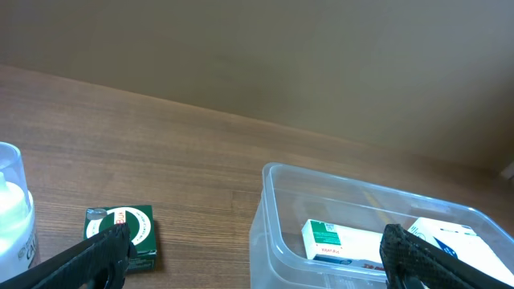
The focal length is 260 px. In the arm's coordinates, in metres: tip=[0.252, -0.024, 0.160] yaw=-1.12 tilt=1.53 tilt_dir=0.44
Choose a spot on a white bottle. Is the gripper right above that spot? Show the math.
White bottle: pixel (18, 239)
Going straight down, the gripper lands: below the picture
Offset right in the picture ≈ -0.119 m
Offset up in the picture ≈ 0.037 m
Picture right, in the arm's axes = (cos(yaw), sin(yaw)) = (cos(-1.12), sin(-1.12)) = (0.436, -0.900)
Picture up, in the arm's axes = (-sin(yaw), cos(yaw)) = (0.900, 0.436)
Move = offset right × picture right + offset up × picture up = -0.119 × (0.436, -0.900) + 0.037 × (0.900, 0.436) = (-0.019, 0.123) m
Target = tip + move = (0.252, -0.024) + (-0.019, 0.123) = (0.233, 0.099) m
Length of the move = √((-0.019)² + 0.123²) = 0.124 m
Lined up (within 0.02 m)? 0.124 ≥ 0.02, so no
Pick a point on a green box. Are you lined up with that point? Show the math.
Green box: pixel (134, 215)
Going straight down, the gripper lands: below the picture
Offset right in the picture ≈ -0.086 m
Offset up in the picture ≈ 0.130 m
Picture right, in the arm's axes = (cos(yaw), sin(yaw)) = (cos(-1.12), sin(-1.12)) = (0.436, -0.900)
Picture up, in the arm's axes = (-sin(yaw), cos(yaw)) = (0.900, 0.436)
Move = offset right × picture right + offset up × picture up = -0.086 × (0.436, -0.900) + 0.130 × (0.900, 0.436) = (0.080, 0.134) m
Target = tip + move = (0.252, -0.024) + (0.080, 0.134) = (0.332, 0.110) m
Length of the move = √(0.080² + 0.134²) = 0.156 m
Lined up (within 0.02 m)? 0.156 ≥ 0.02, so no
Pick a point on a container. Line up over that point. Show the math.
Container: pixel (306, 193)
Going straight down, the gripper lands: below the picture
Offset right in the picture ≈ 0.092 m
Offset up in the picture ≈ 0.177 m
Picture right, in the arm's axes = (cos(yaw), sin(yaw)) = (cos(-1.12), sin(-1.12)) = (0.436, -0.900)
Picture up, in the arm's axes = (-sin(yaw), cos(yaw)) = (0.900, 0.436)
Move = offset right × picture right + offset up × picture up = 0.092 × (0.436, -0.900) + 0.177 × (0.900, 0.436) = (0.199, -0.006) m
Target = tip + move = (0.252, -0.024) + (0.199, -0.006) = (0.451, -0.030) m
Length of the move = √(0.199² + (-0.006)²) = 0.199 m
Lined up to begin with (within 0.02 m)? 0.199 ≥ 0.02, so no
